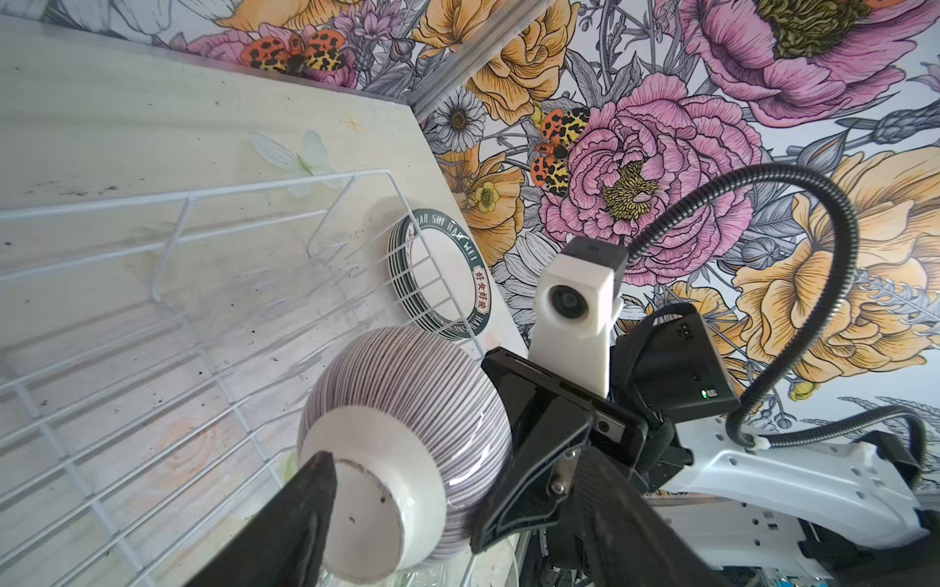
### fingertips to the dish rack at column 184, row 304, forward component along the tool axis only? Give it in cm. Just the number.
18.0

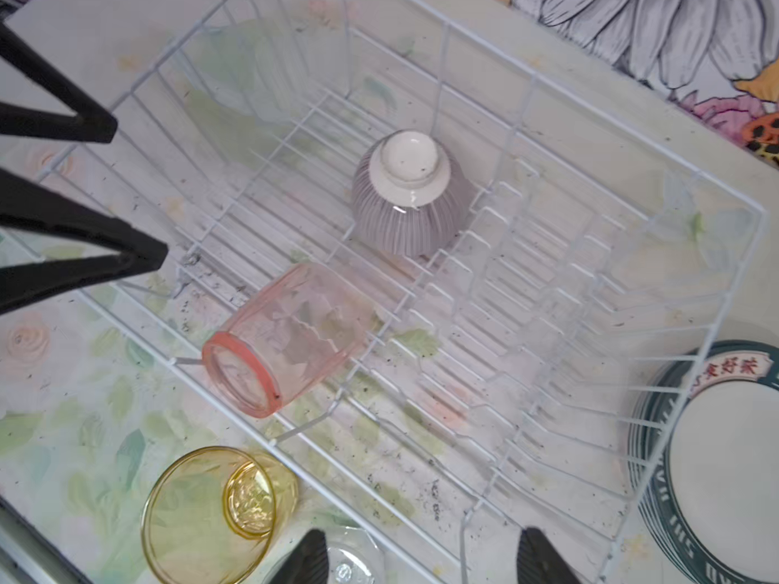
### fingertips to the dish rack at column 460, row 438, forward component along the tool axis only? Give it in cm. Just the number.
20.3

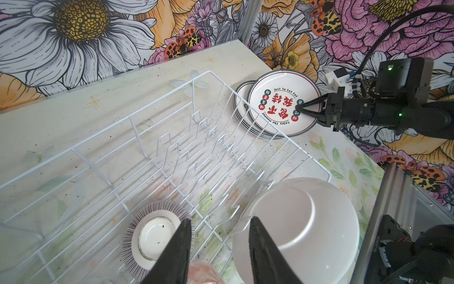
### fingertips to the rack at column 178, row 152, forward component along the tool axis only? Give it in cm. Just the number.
26.2

